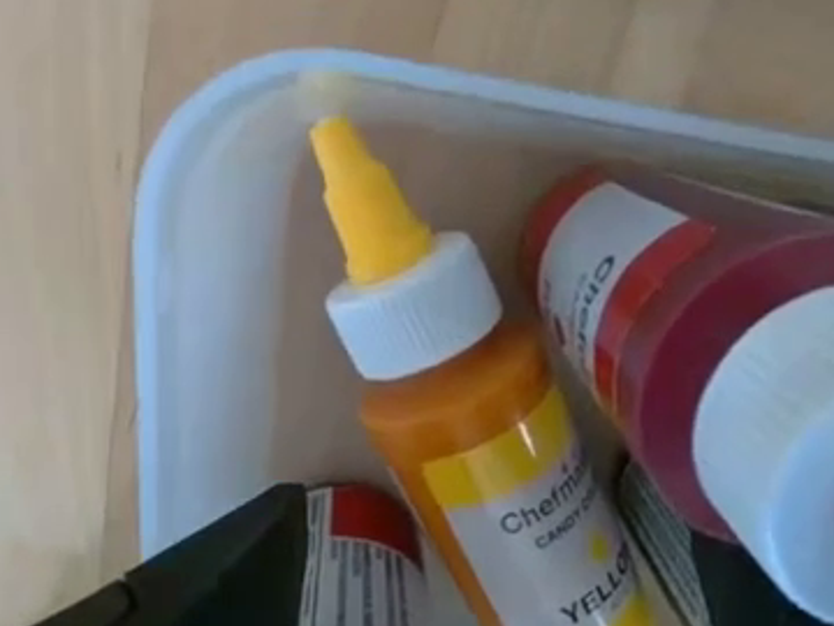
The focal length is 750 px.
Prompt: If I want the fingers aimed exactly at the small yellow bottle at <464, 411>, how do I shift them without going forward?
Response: You'd go 0.7 centimetres left and 1.4 centimetres up.

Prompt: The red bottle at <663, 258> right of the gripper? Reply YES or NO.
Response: YES

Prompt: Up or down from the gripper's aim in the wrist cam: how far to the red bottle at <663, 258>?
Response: That's 4.0 centimetres up, gripper frame.

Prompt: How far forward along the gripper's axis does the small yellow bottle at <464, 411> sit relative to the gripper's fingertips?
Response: The small yellow bottle at <464, 411>: 0.8 centimetres.

